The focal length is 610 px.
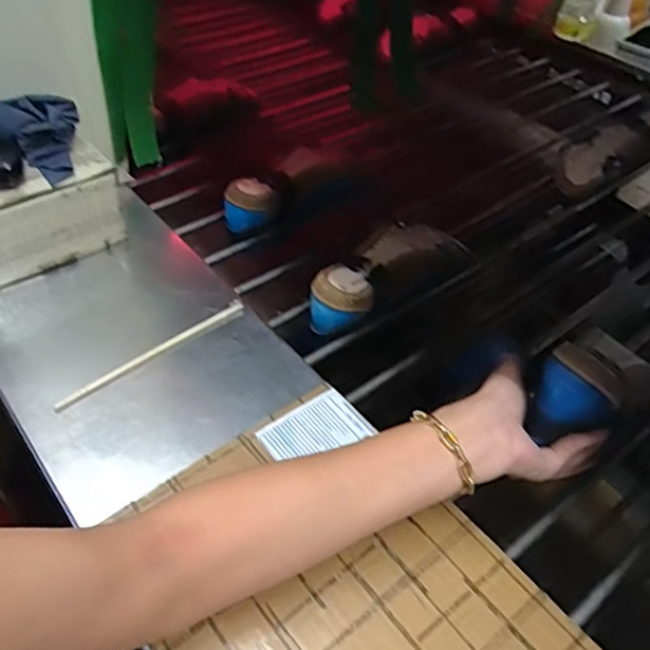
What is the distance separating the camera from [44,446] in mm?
475

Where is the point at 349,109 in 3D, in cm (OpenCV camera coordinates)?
(4.0, -36.5, 102.8)

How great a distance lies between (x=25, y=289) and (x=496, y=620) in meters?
0.526

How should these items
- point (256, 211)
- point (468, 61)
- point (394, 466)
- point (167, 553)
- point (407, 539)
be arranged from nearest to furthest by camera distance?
point (167, 553)
point (394, 466)
point (407, 539)
point (256, 211)
point (468, 61)

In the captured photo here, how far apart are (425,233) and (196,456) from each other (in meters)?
0.382

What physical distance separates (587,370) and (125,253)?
0.480 m

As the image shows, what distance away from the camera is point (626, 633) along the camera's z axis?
69.8cm

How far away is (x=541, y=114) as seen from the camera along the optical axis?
42.65 inches

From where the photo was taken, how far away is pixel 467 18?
4.056 feet

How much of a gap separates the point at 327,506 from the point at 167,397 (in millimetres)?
210

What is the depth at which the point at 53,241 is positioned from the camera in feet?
1.979

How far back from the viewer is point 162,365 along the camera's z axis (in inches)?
21.62

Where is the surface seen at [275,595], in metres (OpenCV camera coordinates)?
(-0.034, 0.181, 0.404)

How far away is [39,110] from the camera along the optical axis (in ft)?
1.935

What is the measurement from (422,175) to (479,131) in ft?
0.781

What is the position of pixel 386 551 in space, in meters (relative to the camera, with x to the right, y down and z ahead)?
(0.044, 0.162, 0.435)

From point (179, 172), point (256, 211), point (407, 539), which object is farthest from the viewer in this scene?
point (179, 172)

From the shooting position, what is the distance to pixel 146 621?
0.319 meters

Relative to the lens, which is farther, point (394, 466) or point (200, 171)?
point (200, 171)

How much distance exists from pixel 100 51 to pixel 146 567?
566 mm

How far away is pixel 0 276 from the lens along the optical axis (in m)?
0.588

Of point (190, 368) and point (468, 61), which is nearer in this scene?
point (190, 368)

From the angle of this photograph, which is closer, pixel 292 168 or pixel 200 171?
pixel 292 168
